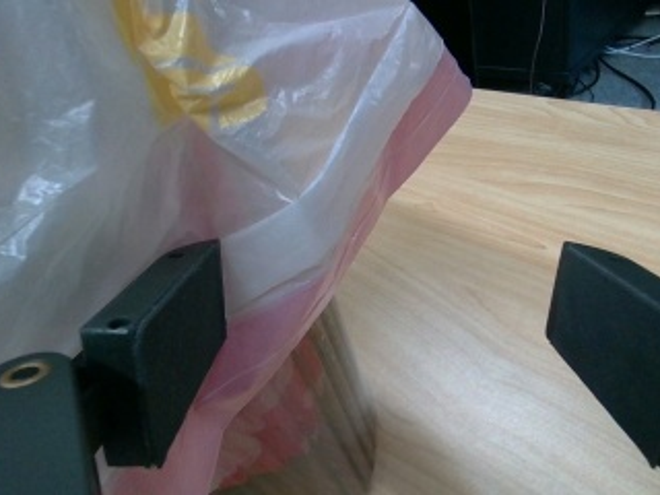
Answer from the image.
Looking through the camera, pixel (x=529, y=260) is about 301 mm away.
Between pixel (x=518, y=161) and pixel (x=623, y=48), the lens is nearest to pixel (x=518, y=161).
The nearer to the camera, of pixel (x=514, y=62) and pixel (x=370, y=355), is pixel (x=370, y=355).
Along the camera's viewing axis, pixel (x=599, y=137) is 373 mm out.
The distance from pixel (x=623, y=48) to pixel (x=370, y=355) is 1897 mm.
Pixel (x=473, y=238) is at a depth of 332 mm.
